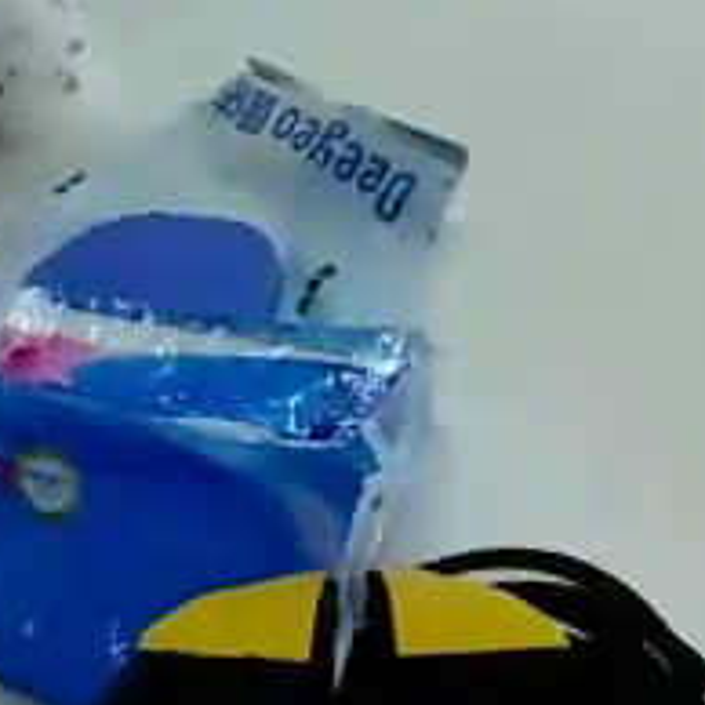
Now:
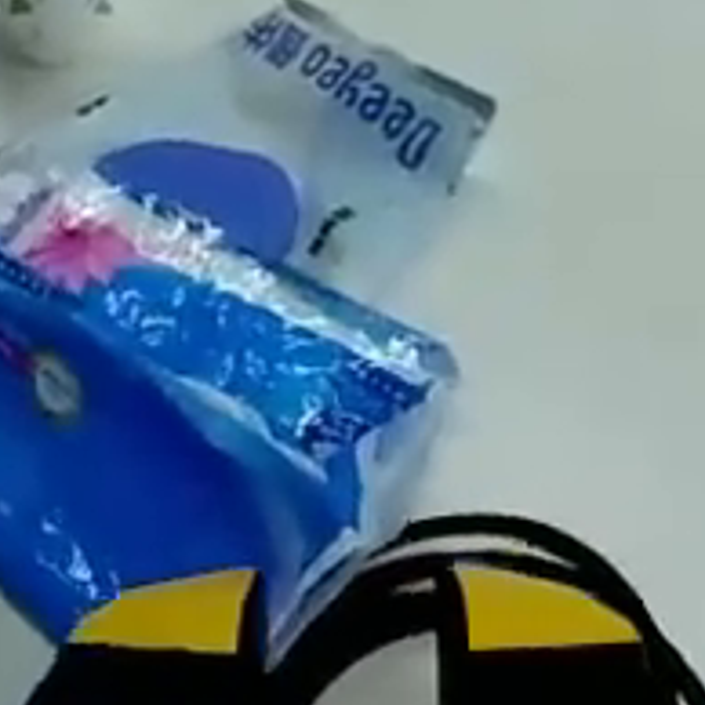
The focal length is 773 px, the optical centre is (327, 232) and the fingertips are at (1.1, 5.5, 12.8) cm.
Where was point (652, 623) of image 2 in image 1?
[676, 640]
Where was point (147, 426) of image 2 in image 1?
[159, 482]
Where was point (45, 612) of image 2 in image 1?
[58, 695]
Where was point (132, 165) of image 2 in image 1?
[114, 239]
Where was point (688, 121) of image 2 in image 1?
[654, 150]
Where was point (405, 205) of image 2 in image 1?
[387, 257]
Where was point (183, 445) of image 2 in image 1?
[201, 491]
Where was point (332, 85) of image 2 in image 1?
[305, 146]
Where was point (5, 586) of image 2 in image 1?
[12, 683]
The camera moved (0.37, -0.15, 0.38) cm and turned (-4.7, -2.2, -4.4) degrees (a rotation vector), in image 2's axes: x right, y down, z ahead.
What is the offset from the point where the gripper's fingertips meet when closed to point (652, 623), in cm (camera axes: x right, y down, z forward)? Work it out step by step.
In image 1: (676, 640)
Lens distortion: too large to triangulate
Depth ≈ 14.8 cm
Right of the camera ≈ 7.4 cm
Down from the camera ≈ 8.9 cm
From the fingertips = (right, down, depth) - fingertips = (7.4, 8.9, 14.8) - (1.1, 5.5, 12.8) = (6.3, 3.4, 2.0) cm
Is that point where the fingertips would close? no
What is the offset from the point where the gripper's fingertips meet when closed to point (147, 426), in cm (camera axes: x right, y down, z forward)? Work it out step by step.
In image 1: (159, 482)
Lens distortion: too large to triangulate
Depth ≈ 16.6 cm
Right of the camera ≈ -4.1 cm
Down from the camera ≈ 4.4 cm
From the fingertips = (right, down, depth) - fingertips = (-4.1, 4.4, 16.6) - (1.1, 5.5, 12.8) = (-5.2, -1.1, 3.8) cm
Is that point where the fingertips would close? no
